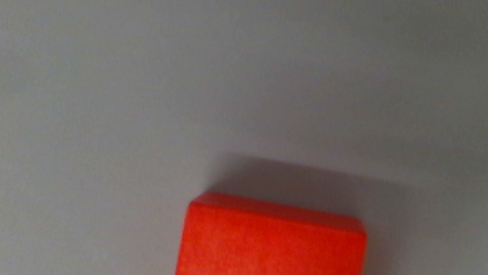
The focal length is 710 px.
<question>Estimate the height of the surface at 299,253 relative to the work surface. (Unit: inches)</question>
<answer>0.8in</answer>
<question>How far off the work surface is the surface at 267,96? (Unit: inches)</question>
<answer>0.0in</answer>
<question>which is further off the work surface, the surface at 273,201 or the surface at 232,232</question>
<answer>the surface at 232,232</answer>
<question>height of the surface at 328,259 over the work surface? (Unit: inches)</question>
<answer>0.8in</answer>
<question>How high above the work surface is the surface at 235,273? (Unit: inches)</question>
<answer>0.8in</answer>
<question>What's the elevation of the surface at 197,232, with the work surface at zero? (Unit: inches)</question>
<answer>0.8in</answer>
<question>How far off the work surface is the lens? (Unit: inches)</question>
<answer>7.4in</answer>
